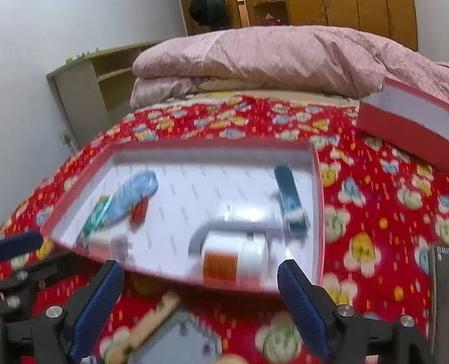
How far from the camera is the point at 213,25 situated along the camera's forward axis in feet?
8.602

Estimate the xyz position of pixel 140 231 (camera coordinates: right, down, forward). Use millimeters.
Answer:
(-86, 50, 231)

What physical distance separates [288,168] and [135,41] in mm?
2399

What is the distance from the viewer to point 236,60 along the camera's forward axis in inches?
26.89

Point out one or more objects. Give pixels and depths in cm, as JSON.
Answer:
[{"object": "small plate", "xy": [176, 359], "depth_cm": 13.2}]

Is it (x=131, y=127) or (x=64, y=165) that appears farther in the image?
(x=131, y=127)

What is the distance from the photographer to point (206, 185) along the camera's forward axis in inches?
10.69

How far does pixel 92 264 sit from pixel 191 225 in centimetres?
11.2

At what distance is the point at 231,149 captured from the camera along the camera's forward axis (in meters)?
0.289

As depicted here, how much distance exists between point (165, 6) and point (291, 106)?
2.944 m

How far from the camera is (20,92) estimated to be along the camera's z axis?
0.946 m

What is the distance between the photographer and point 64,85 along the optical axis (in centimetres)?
117.0

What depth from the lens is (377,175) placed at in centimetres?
25.5

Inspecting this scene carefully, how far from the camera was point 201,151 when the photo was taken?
0.986ft

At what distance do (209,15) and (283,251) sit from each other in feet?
10.280

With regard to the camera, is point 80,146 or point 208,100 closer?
point 208,100

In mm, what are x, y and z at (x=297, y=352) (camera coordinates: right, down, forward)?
(55, 117, 131)

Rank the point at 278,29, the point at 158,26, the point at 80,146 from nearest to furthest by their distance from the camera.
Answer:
1. the point at 278,29
2. the point at 80,146
3. the point at 158,26
